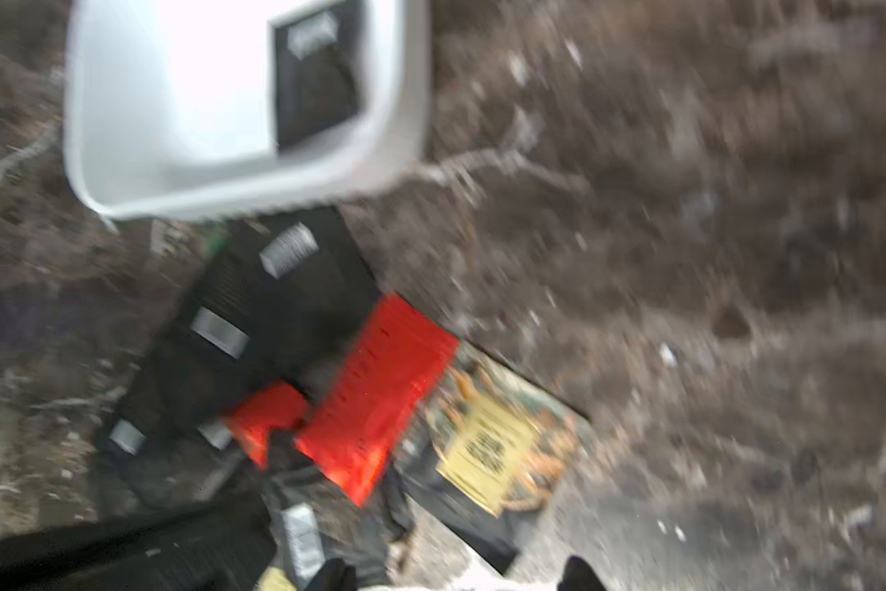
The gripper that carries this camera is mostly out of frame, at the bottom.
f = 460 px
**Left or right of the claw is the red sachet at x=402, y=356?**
Left

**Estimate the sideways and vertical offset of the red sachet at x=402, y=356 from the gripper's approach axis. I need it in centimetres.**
2.8 cm left, 5.3 cm down

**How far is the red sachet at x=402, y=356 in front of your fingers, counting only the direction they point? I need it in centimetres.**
16.5 cm

